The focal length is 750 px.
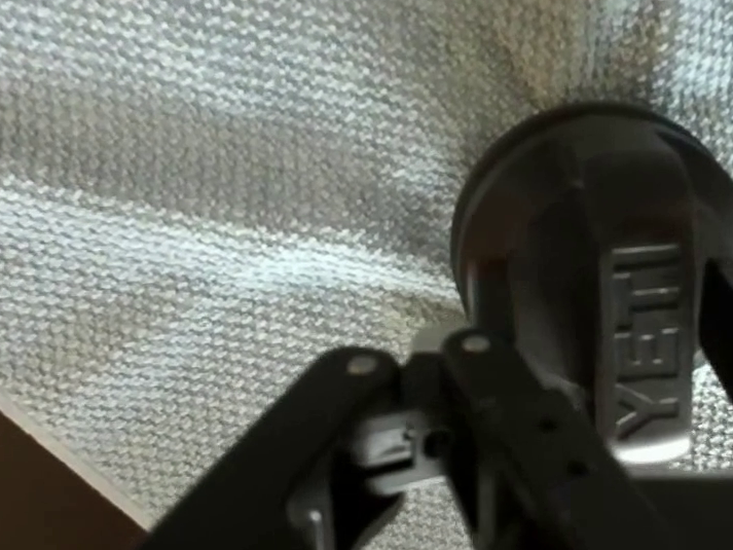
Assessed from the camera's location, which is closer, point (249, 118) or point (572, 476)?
point (572, 476)

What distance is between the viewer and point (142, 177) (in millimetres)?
234

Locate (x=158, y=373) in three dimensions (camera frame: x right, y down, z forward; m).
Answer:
(-0.066, 0.032, 0.258)

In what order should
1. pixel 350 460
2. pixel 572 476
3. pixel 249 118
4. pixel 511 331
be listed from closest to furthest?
pixel 572 476 < pixel 350 460 < pixel 511 331 < pixel 249 118

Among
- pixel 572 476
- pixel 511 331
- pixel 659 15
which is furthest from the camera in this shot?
pixel 659 15

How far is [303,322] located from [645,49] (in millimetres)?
134

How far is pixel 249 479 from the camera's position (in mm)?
99

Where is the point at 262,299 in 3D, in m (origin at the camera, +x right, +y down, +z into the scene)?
(-0.032, 0.008, 0.246)

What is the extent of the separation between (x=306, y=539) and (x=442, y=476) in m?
0.033

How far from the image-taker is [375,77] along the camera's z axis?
0.715ft

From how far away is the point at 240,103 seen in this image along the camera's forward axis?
0.740 feet

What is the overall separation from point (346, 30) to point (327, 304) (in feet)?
0.278

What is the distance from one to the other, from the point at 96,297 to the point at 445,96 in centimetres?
12.6

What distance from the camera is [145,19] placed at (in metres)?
0.219

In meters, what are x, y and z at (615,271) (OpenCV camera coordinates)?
(0.048, -0.001, 0.141)

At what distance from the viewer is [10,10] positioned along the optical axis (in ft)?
0.734

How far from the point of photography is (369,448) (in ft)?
0.370

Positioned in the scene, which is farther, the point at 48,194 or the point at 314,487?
the point at 48,194

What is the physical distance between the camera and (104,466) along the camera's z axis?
27.2 centimetres

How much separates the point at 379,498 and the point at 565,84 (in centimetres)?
13.9

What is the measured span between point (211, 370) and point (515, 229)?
0.128 meters

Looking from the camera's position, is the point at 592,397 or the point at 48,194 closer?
the point at 592,397

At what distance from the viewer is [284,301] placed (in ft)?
0.805
